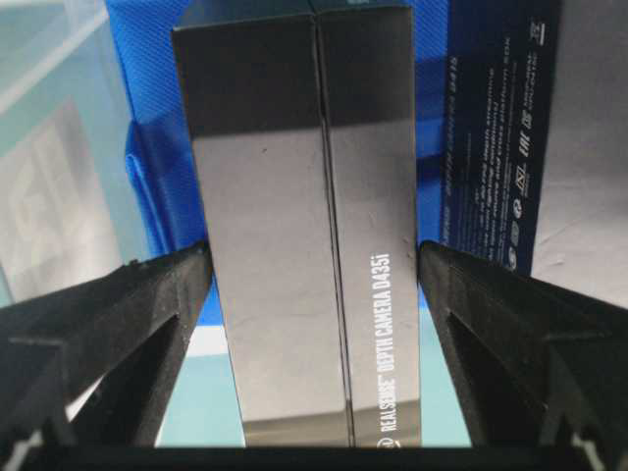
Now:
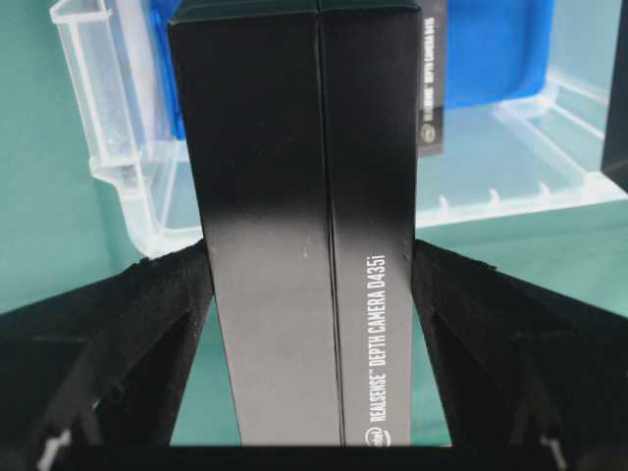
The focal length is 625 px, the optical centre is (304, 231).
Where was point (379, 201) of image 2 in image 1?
moved
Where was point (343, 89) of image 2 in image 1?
moved
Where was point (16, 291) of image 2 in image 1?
out of view
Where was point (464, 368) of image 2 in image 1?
on the gripper
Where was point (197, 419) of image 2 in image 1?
out of view
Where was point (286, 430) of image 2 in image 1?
out of view
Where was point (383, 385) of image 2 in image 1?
moved
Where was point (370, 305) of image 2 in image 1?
moved
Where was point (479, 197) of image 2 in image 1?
out of view
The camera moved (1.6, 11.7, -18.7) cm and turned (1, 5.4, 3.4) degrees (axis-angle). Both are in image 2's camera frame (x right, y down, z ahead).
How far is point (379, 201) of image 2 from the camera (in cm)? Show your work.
Match in image 1: it moved, so can't triangulate
Depth by eye ≈ 14.6 cm
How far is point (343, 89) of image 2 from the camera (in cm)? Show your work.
Match in image 1: it moved, so can't triangulate
Depth by eye ≈ 13.2 cm
